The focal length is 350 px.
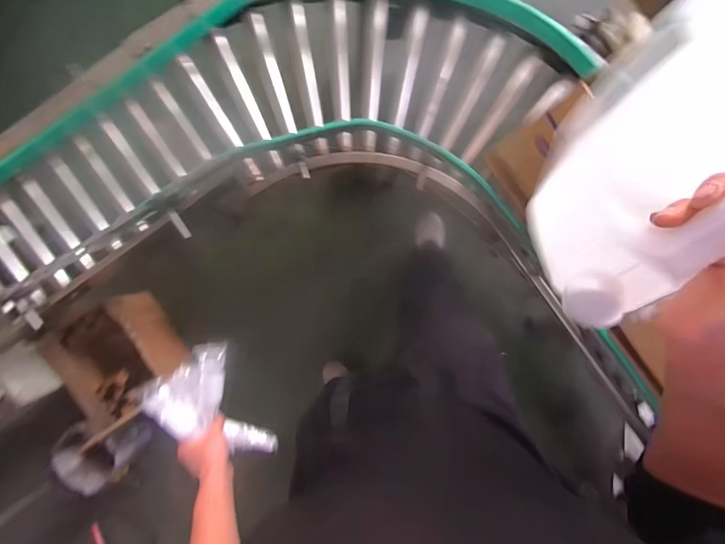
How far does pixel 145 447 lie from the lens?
1415mm

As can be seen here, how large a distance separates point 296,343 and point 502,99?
3.984 feet

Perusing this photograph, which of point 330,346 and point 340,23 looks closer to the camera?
point 340,23

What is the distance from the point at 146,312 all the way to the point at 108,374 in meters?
0.240

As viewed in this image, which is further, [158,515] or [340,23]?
[158,515]

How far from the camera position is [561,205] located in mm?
364

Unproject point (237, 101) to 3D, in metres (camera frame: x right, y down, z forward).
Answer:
(-0.365, -0.497, 1.030)

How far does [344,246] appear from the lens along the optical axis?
150.2 centimetres

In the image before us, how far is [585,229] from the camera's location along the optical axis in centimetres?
35.0

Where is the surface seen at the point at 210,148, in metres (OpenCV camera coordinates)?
(-0.452, -0.367, 1.050)

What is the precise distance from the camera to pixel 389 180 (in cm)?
135.3

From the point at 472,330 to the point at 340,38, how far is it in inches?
37.60

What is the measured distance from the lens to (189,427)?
0.626 m

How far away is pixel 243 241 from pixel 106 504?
3.664 feet

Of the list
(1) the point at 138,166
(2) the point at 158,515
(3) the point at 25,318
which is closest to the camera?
(3) the point at 25,318

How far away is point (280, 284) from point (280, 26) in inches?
36.31

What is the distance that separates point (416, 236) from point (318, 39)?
72.5 cm

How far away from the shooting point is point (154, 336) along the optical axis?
1268 mm

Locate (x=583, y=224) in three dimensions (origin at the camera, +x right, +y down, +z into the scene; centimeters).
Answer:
(22.0, -4.7, 35.2)

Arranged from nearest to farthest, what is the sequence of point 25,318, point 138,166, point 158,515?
point 25,318
point 138,166
point 158,515

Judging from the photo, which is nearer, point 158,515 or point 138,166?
point 138,166

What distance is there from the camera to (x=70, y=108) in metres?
0.976

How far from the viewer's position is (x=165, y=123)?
1042mm
